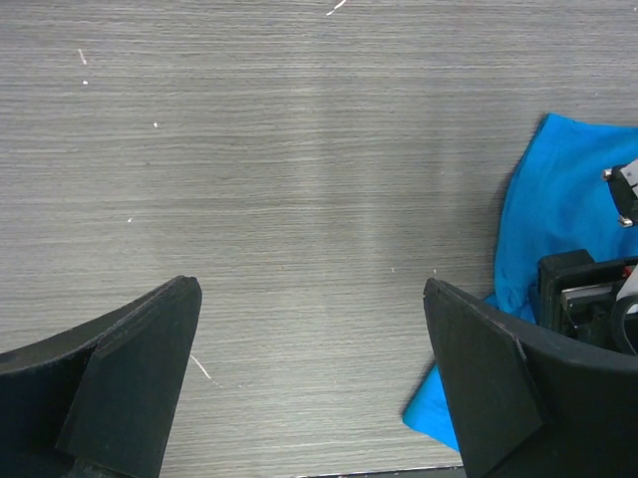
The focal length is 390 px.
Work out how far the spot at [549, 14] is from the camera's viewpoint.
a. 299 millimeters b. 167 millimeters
a
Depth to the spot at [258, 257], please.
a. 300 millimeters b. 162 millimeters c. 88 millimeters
a
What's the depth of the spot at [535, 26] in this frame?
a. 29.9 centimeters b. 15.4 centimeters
a
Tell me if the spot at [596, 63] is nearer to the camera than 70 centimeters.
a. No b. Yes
b
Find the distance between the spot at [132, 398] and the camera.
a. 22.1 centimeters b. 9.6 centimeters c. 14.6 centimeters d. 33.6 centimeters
b
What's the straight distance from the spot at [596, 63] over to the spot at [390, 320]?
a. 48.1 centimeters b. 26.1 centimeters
b
